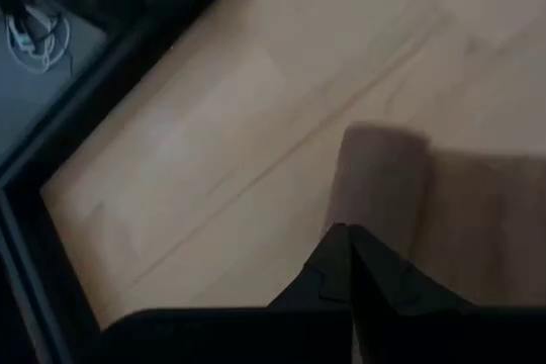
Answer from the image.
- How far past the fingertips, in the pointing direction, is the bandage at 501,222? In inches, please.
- 0.8 inches
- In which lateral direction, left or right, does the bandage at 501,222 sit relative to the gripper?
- right
